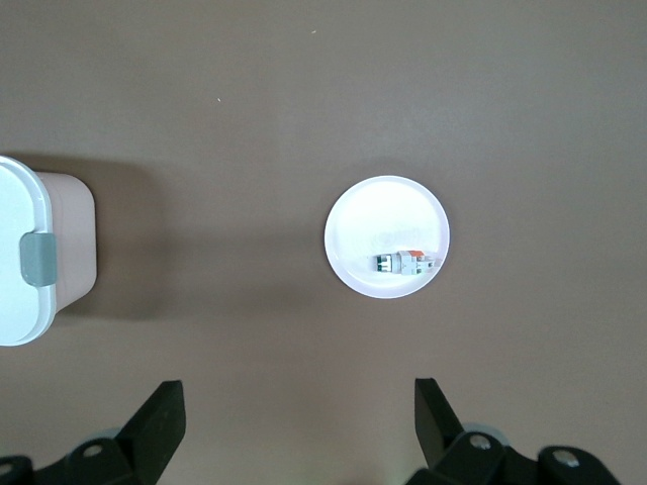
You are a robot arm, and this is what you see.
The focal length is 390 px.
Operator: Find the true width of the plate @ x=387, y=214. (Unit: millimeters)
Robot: It's about 184 mm across.
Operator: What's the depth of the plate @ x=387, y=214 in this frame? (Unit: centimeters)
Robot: The camera is 58 cm from the plate @ x=387, y=214.
